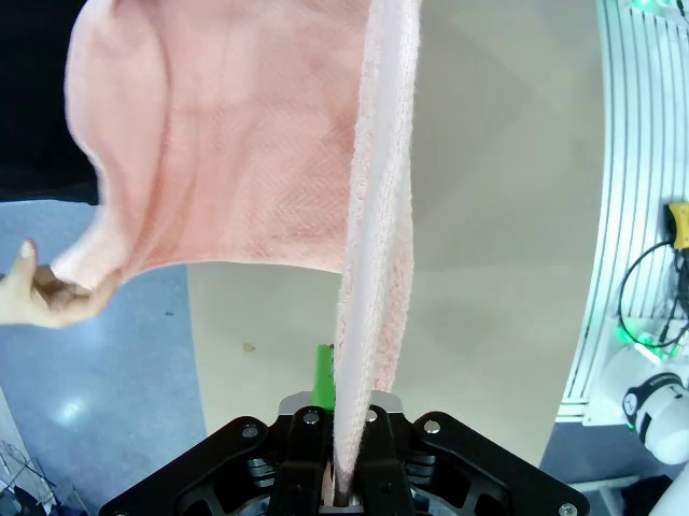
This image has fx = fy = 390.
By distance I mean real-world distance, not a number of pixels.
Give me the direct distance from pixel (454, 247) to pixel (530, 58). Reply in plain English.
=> The vector from pixel (454, 247) to pixel (530, 58) has a length of 0.28 metres.
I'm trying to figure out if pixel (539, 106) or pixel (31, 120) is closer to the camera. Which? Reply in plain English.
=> Looking at pixel (539, 106) and pixel (31, 120), the camera sits closer to pixel (31, 120).
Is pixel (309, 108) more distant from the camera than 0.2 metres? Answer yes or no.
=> Yes
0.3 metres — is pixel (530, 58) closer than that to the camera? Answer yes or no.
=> No
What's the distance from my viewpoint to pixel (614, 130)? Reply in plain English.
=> From the look of it, pixel (614, 130) is 0.53 metres from the camera.
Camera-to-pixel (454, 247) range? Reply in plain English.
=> The depth of pixel (454, 247) is 0.50 metres.
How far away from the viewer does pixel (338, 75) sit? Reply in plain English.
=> From the lens, pixel (338, 75) is about 0.47 metres away.
